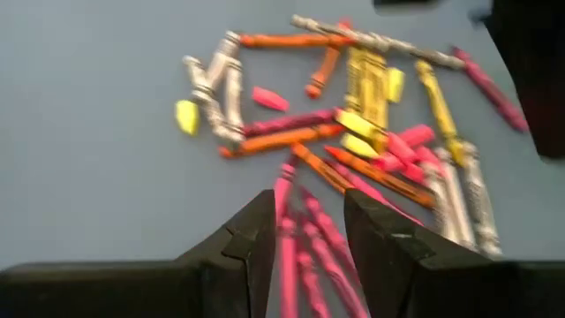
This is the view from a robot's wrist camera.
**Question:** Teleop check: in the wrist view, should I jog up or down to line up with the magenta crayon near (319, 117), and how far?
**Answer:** Up: 0.8 centimeters

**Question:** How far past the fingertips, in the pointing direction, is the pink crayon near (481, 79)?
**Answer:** Roughly 14.9 centimeters

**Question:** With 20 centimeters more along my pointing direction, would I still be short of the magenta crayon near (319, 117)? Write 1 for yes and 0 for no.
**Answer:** 0

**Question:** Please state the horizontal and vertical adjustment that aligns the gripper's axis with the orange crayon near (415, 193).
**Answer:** Right: 8.1 centimeters / down: 3.5 centimeters

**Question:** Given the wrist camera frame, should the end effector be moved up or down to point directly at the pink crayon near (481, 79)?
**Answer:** Up

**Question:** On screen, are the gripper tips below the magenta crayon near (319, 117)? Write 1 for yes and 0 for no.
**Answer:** 1

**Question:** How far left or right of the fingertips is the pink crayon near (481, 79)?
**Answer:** Right: 15.6 centimeters

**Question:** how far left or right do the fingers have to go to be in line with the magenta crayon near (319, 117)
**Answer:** Right: 1.8 centimeters

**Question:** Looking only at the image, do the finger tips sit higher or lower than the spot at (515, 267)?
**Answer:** Higher

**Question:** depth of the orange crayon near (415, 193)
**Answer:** Roughly 19.4 centimeters

